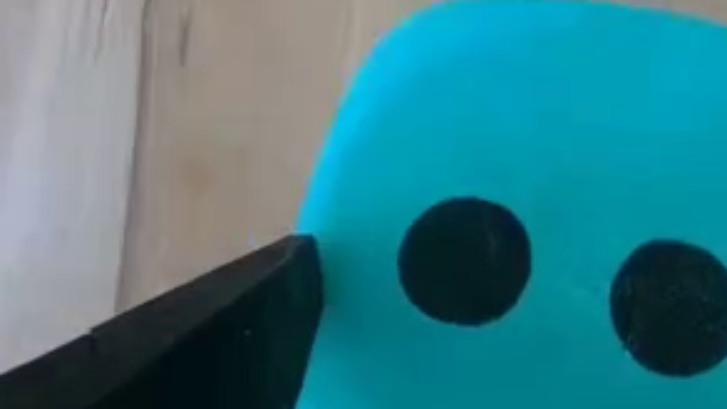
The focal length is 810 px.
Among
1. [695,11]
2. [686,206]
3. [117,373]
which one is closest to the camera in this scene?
[117,373]

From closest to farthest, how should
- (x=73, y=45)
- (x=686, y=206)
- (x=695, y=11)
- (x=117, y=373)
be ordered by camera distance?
(x=117, y=373), (x=686, y=206), (x=695, y=11), (x=73, y=45)

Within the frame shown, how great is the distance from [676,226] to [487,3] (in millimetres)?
41

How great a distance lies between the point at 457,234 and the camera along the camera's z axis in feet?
0.36

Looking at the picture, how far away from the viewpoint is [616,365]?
102 millimetres

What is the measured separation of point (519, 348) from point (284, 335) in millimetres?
30

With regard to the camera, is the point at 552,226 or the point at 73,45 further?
the point at 73,45

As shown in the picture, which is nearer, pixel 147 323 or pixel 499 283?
pixel 147 323

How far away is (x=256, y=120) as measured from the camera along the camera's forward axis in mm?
209

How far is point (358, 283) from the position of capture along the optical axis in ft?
0.37

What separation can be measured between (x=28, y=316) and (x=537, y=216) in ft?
0.52

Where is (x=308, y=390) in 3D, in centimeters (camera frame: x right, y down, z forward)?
(-0.7, 2.5, 11.6)

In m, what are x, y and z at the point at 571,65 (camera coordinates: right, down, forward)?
(0.028, -0.019, 0.106)

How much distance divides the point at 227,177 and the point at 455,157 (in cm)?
10.9

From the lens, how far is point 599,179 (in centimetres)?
10.4

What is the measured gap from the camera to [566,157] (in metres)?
0.10

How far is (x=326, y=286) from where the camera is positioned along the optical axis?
0.379ft

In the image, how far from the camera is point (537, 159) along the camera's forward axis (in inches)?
4.21

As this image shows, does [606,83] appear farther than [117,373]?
Yes

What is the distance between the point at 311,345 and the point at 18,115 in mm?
151

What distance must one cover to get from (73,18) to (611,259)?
17.6 centimetres

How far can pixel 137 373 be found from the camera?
7.4cm

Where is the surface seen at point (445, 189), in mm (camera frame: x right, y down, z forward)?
(11, -2, 111)
